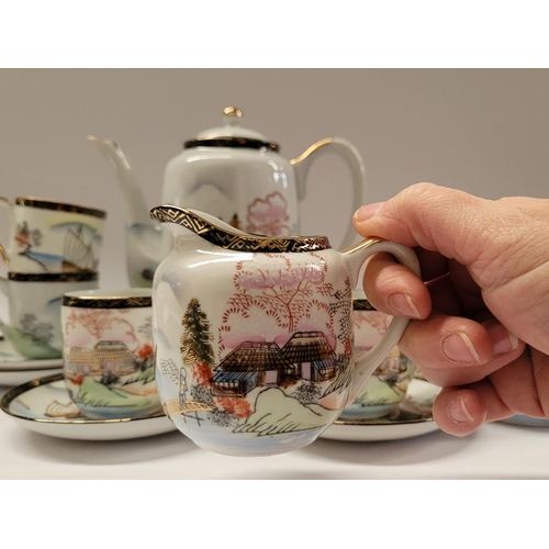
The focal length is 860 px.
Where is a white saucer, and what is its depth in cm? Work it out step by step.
Pixel: (393, 421)
Edge pixels: (321, 437), (439, 390)
Size in pixels = √((439 - 321)² + (437 - 390)²) = 127 px
True size ≈ 6.1 cm
Distance from the camera = focal length · true size / size in pixels = 860 · 6.1 / 127 = 41.3 cm
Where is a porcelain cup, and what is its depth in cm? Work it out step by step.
Pixel: (110, 353)
Edge pixels: (101, 290), (119, 417)
Size in pixels = √((119 - 101)² + (417 - 290)²) = 128 px
True size ≈ 6.2 cm
Distance from the camera = focal length · true size / size in pixels = 860 · 6.2 / 128 = 41.7 cm
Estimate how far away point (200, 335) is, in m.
0.304
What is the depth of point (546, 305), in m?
0.328
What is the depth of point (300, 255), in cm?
31.0
